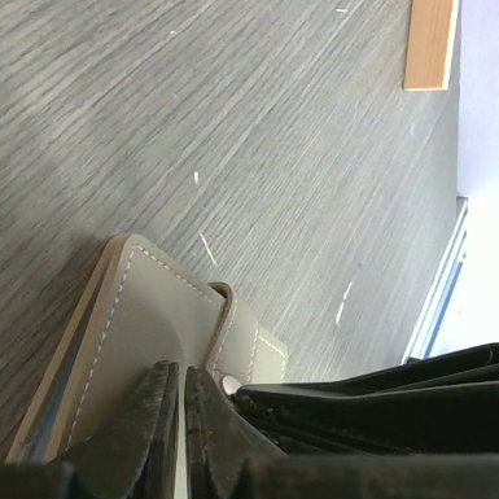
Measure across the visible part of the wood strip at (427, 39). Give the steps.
True span ≈ 2.4 cm
Endpoints: (408, 37), (452, 42)
Apparent span = √((452 − 408)² + (42 − 37)²) = 44 px
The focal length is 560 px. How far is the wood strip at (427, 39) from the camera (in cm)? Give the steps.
Depth = focal length × true span ÷ apparent span = 560 × 2.4 ÷ 44 = 30.5 cm
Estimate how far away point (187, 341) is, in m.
0.16
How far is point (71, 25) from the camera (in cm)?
12.5
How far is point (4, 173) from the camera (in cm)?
11.7
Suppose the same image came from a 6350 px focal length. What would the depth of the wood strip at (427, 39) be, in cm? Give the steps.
Depth = focal length × true span ÷ apparent span = 6350 × 2.4 ÷ 44 = 346.4 cm
